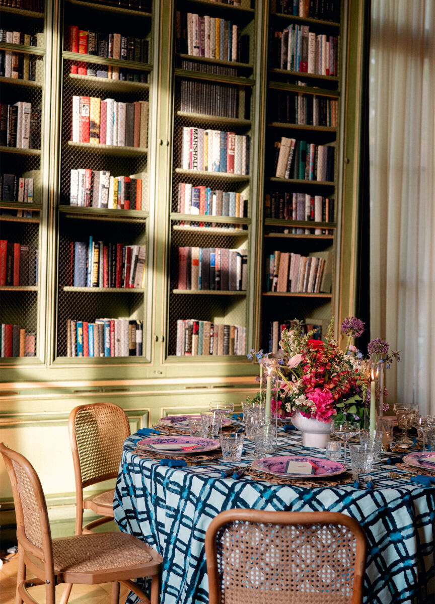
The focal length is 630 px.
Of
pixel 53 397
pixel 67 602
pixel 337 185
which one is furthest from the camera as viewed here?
pixel 337 185

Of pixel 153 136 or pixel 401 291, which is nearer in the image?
pixel 153 136

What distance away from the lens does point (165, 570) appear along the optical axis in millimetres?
1952

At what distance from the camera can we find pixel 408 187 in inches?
165

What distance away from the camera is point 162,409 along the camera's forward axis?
11.7ft

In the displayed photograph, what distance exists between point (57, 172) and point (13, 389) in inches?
46.0

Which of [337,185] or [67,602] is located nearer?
[67,602]

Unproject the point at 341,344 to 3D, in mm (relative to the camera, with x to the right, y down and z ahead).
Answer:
(782, 268, 3965)

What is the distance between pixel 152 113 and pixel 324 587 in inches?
108

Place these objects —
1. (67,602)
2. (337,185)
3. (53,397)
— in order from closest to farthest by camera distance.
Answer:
(67,602)
(53,397)
(337,185)

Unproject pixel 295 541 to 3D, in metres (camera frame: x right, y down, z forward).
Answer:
(0.18, 0.57, 1.48)

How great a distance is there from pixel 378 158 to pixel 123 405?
7.55 feet

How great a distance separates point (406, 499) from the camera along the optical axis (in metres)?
1.77

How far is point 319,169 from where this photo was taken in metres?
3.97

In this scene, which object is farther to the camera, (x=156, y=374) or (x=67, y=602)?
(x=156, y=374)

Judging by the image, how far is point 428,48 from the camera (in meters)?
4.16

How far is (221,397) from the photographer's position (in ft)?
12.2

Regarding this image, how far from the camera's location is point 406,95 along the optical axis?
13.6 ft

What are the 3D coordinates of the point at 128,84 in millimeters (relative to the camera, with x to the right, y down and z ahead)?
(-499, -1213, 3512)

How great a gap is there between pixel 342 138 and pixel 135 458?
2.66 m

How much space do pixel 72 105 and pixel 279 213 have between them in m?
1.36

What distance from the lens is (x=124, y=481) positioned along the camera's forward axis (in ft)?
7.14

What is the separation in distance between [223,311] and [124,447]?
73.3 inches
